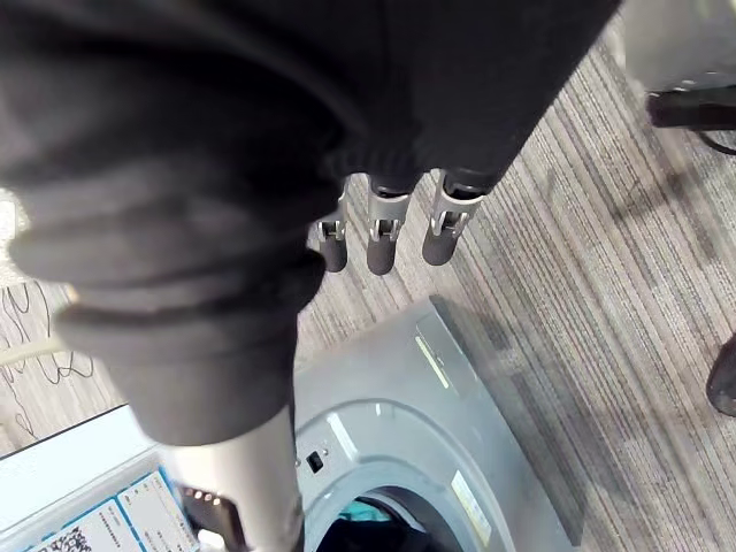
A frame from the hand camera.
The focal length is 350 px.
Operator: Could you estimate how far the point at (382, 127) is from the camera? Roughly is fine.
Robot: 7 centimeters.
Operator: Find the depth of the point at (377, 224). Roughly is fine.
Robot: 16 centimeters.
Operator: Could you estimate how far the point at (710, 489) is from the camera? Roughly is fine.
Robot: 53 centimeters.
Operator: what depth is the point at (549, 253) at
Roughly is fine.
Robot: 56 centimeters.
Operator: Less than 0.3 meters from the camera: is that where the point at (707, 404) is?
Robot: No.
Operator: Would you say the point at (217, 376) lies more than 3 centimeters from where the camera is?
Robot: Yes.
